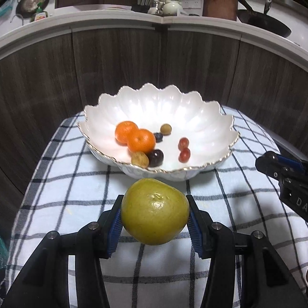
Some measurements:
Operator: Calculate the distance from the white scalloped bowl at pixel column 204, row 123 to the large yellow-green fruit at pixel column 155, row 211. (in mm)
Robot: 276 mm
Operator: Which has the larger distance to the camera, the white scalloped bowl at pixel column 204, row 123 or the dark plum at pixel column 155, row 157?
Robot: The white scalloped bowl
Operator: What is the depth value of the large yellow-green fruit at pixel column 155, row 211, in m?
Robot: 0.08 m
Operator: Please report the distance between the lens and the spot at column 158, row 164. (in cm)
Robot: 22 cm
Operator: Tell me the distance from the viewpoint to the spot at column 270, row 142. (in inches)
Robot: 12 in
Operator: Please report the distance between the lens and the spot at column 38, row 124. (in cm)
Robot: 37 cm
